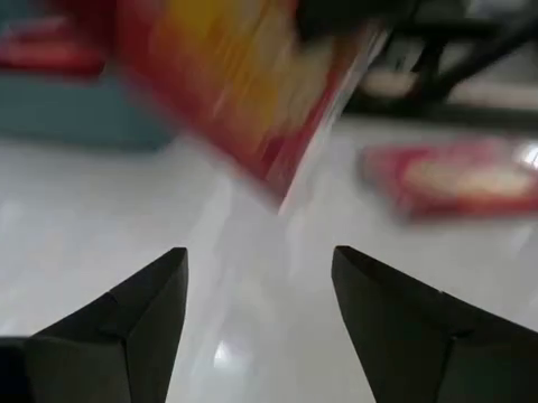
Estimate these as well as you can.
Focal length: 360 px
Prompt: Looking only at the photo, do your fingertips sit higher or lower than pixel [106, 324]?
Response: higher

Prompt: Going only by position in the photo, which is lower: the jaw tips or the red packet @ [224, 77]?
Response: the jaw tips

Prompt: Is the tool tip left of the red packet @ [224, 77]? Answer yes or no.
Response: no

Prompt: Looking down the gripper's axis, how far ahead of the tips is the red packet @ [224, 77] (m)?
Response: 0.035 meters

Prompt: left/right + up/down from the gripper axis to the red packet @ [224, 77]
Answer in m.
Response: 0.011 meters to the left, 0.054 meters up

